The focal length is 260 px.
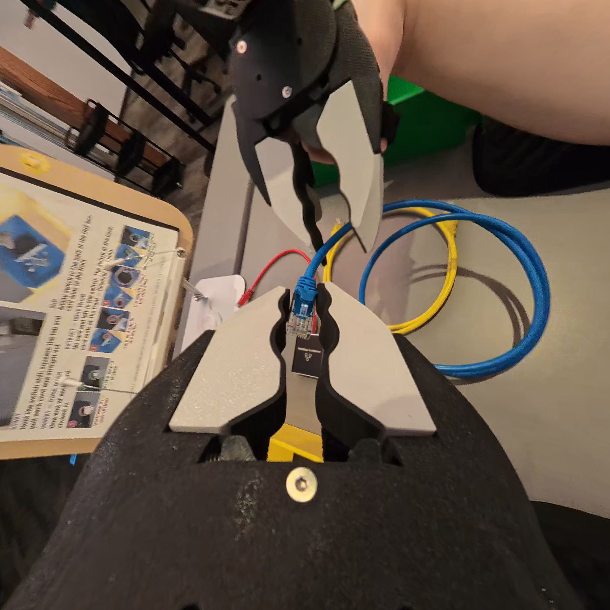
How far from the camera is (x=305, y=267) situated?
16.38 inches

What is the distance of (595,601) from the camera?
178 millimetres

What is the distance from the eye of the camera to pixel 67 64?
3527 millimetres

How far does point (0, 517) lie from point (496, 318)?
18.435 feet

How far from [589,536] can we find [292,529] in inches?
11.26

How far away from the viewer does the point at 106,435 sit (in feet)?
0.200

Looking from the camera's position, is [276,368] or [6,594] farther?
[6,594]

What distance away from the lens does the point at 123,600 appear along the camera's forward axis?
3.7 cm

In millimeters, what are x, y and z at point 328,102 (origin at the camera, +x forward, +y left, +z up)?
(146, -13, 116)

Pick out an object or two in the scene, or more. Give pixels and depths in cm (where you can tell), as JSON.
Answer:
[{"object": "clear plug", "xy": [299, 318]}, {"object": "red cord", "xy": [274, 260]}, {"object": "yellow cord", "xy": [454, 264]}, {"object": "bench", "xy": [495, 412], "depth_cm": 24.5}, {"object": "small black switch", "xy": [308, 359], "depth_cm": 34.9}]

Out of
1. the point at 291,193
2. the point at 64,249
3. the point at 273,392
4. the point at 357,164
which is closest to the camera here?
the point at 273,392

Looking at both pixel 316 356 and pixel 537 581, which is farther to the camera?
pixel 316 356

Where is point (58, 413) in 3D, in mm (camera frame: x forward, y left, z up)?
(292, 282, -124)

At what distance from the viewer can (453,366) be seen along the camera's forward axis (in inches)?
9.46

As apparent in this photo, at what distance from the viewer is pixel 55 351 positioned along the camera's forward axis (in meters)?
0.296

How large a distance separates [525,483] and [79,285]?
0.510 meters

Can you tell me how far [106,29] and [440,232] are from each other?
2908 millimetres

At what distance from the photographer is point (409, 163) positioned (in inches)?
13.98
